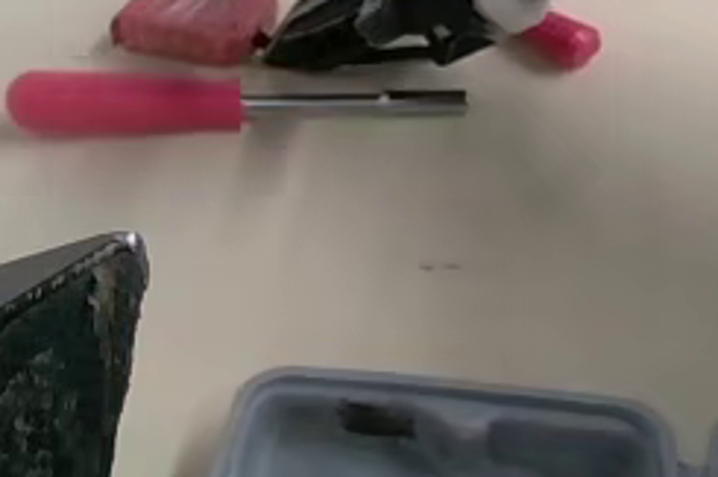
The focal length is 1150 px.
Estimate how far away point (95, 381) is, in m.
0.09
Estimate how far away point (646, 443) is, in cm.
29.1
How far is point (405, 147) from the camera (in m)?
0.42
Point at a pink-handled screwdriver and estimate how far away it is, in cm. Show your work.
Pixel: (48, 103)
Edge pixels: (7, 103), (464, 103)
Size in pixels = 464 - 7 = 457 px
True size ~ 17.2 cm
Distance from the camera = focal length * true size / size in pixels = 1150 * 17.2 / 457 = 43.3 cm
